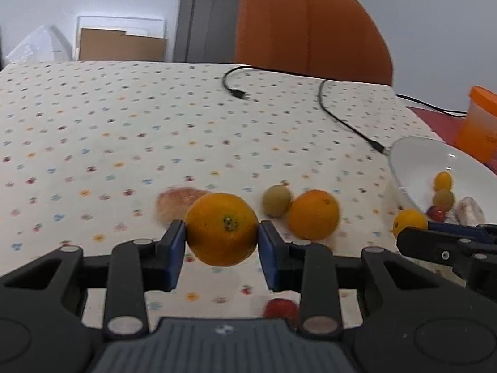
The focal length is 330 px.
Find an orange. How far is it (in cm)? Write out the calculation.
Position in the image: (220, 222)
Edge pixels: (221, 193), (221, 266)
Apparent span = 266 - 193 = 73 px
Real span ≈ 3.3 cm
Distance = focal length × real span / apparent span = 330 × 3.3 / 73 = 14.9 cm
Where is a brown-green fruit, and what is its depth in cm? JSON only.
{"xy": [277, 198], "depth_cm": 26.6}
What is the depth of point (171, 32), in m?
1.653
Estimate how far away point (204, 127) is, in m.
0.371
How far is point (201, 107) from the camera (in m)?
0.414
